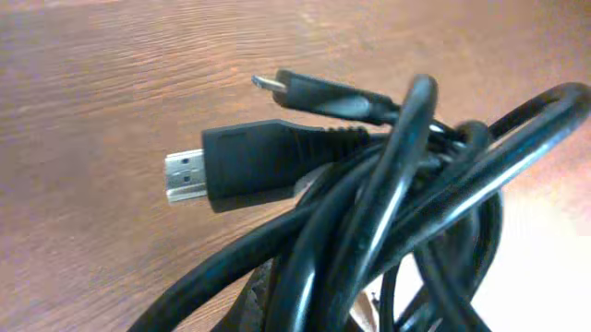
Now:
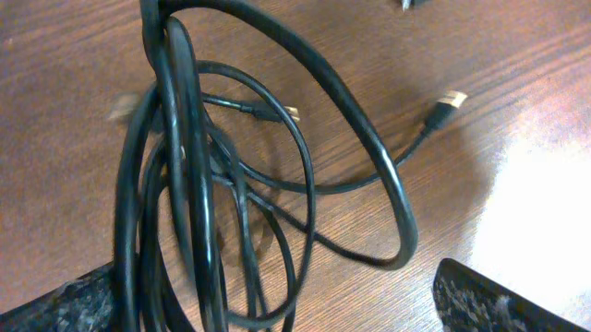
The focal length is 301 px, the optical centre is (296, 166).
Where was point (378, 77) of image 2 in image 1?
hidden
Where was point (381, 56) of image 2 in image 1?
hidden
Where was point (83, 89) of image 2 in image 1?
[74, 149]
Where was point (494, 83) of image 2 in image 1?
hidden
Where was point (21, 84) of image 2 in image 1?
[25, 140]
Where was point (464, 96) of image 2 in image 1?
hidden
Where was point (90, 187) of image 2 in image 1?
[60, 228]
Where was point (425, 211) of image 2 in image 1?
hidden
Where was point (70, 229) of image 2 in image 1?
[33, 262]
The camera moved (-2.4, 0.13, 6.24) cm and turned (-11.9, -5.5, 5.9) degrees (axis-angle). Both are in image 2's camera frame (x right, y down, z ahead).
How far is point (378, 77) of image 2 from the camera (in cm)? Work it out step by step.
In image 1: hidden, so can't triangulate
Depth by eye ~ 22.9 cm
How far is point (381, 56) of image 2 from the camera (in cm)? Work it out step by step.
In image 1: hidden, so can't triangulate
Depth by eye ~ 23.0 cm
